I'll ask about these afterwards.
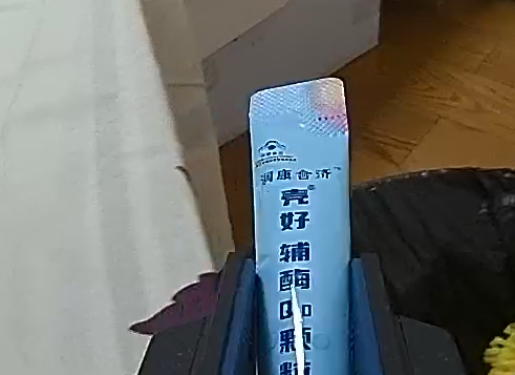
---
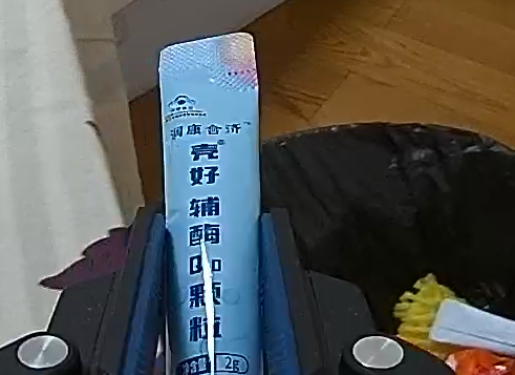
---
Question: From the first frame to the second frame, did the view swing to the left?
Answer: No.

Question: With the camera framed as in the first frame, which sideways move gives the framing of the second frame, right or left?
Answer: Right.

